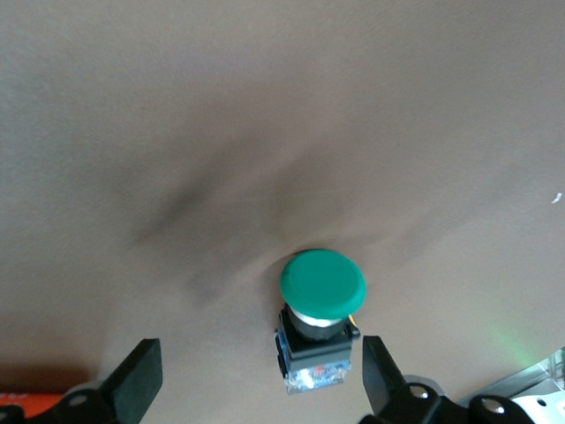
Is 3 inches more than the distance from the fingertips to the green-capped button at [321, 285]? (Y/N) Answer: Y
